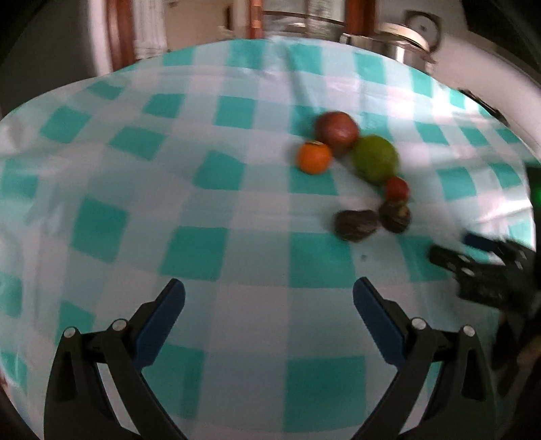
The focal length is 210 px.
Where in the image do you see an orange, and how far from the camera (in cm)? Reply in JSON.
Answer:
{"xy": [313, 157], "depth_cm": 23.2}

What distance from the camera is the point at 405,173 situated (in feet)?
0.818

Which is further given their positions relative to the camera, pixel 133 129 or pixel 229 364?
pixel 133 129

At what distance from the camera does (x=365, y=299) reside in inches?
3.63

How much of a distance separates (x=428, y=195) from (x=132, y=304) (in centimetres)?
35.7

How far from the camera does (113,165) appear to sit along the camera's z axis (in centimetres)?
15.5

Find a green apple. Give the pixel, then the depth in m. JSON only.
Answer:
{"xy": [374, 163], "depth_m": 0.215}

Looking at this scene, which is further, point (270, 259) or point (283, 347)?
point (270, 259)

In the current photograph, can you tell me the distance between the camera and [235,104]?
271mm

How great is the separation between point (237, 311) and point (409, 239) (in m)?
0.180

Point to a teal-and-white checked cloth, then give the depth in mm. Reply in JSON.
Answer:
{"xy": [209, 250], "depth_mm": 173}

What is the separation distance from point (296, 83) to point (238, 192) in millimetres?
197

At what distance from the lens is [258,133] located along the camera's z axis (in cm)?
27.5

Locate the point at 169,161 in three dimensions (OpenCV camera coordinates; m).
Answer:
(-0.108, -0.066, 0.200)

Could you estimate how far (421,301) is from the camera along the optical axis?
0.137 metres

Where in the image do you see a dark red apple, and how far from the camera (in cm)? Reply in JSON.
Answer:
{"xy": [336, 131], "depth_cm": 22.9}

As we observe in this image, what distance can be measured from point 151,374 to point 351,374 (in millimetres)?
138

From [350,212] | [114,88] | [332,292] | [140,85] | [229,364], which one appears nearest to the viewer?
[229,364]

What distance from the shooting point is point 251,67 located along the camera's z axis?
0.254 meters

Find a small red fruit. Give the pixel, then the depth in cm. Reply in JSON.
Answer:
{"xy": [396, 189], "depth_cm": 20.2}

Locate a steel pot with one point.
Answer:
(399, 44)

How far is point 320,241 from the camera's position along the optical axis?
0.182 meters

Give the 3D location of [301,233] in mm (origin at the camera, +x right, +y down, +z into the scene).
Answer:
(28, 9, 188)
